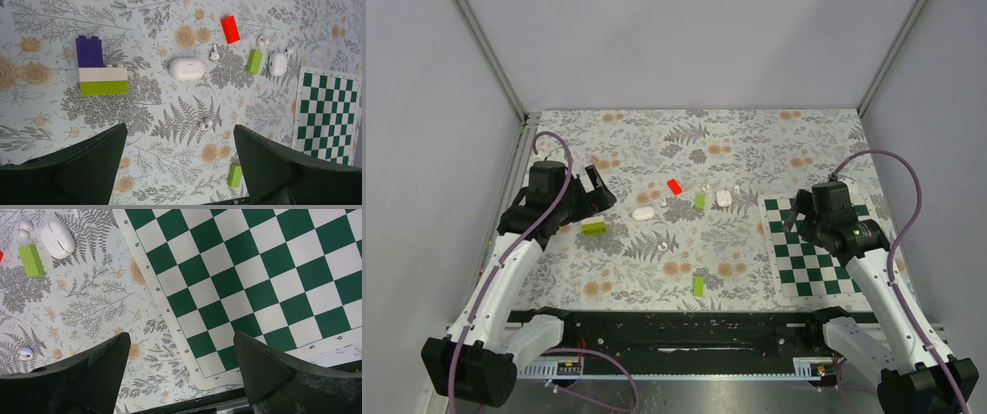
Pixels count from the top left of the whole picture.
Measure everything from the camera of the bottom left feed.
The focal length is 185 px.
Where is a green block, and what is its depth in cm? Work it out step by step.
Pixel: (30, 260)
Endpoints: (26, 245), (36, 276)
Size in pixels = √((36 - 26)² + (276 - 245)²) = 33 px
True size ≈ 5.3 cm
Distance from the camera = focal length × true size / size in pixels = 185 × 5.3 / 33 = 29.7 cm
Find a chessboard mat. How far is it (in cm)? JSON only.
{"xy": [278, 273], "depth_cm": 25.8}
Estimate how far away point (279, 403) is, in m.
0.08
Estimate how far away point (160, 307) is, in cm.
29.7
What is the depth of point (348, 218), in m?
0.23
